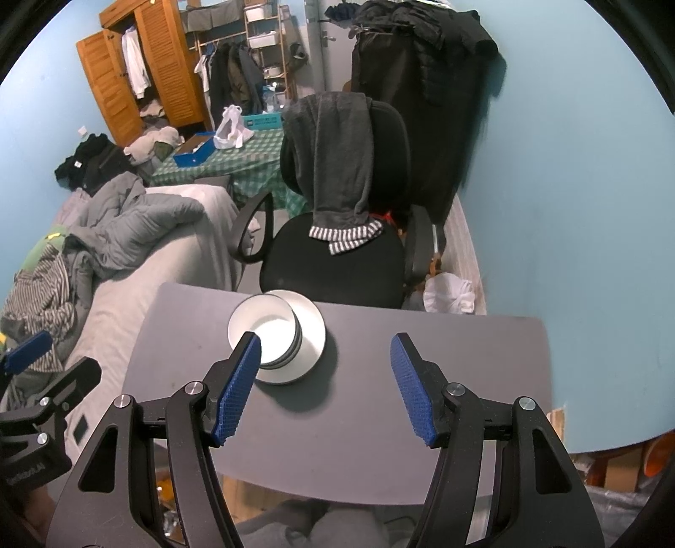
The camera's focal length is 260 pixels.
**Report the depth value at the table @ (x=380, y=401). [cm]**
38.8

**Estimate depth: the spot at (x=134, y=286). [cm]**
81.5

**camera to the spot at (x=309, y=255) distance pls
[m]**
0.815

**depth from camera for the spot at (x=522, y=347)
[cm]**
40.0

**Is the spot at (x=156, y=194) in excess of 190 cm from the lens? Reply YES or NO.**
NO

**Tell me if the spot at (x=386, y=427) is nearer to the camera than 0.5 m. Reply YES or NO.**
YES

